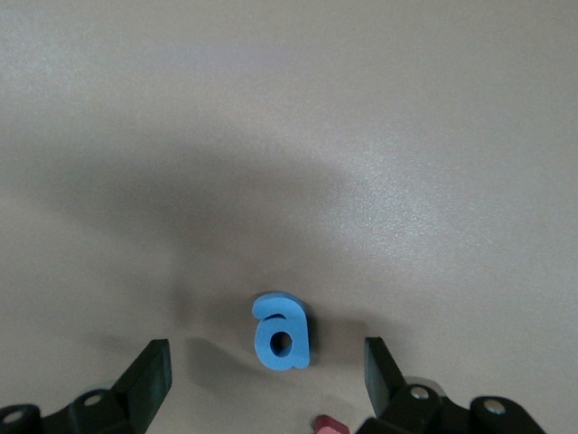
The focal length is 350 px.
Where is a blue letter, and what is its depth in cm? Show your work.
Location: (280, 311)
Endpoints: (279, 292), (283, 369)
Span in the image = √((283 − 279)² + (369 − 292)²) = 77 px
Actual span ≈ 3.4 cm
Distance from the camera = focal length × actual span ÷ span in the image = 350 × 3.4 ÷ 77 = 15.5 cm
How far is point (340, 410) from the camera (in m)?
0.160
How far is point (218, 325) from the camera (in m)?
0.156
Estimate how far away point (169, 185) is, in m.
0.151
